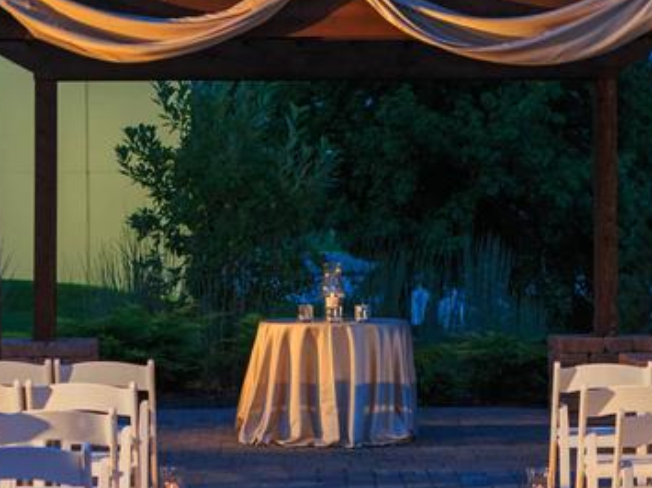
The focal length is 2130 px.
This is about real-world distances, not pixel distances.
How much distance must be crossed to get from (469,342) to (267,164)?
3055 mm

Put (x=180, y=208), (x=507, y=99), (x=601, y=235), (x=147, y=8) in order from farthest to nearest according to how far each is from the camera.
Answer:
(x=507, y=99)
(x=180, y=208)
(x=601, y=235)
(x=147, y=8)

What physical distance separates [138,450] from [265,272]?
11432 mm

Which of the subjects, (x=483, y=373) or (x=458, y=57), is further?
(x=483, y=373)

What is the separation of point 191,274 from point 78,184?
15.6 m

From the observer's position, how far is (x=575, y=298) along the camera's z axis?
1165 inches

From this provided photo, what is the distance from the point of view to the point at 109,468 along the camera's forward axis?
8632mm

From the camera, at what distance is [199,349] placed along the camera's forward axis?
65.5ft

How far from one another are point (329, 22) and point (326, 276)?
2.23 metres

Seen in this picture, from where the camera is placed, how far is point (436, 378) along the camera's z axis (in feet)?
63.5

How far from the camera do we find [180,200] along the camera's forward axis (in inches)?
848

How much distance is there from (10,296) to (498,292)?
1486cm

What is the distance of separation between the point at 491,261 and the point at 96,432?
14.4m

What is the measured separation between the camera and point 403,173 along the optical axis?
2717 centimetres

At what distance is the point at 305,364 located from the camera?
15.4 m

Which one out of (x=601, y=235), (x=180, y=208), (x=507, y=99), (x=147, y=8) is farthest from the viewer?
(x=507, y=99)

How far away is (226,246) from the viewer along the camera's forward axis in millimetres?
21274

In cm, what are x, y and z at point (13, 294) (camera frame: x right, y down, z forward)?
(-517, 84, 3526)

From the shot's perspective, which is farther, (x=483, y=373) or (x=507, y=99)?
(x=507, y=99)

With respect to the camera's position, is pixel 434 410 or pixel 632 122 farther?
pixel 632 122

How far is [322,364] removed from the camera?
50.2 ft

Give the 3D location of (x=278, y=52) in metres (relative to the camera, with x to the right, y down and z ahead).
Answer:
(-0.36, -1.43, 15.87)

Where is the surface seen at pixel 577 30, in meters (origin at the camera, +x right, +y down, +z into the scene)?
(1.64, -1.39, 13.90)
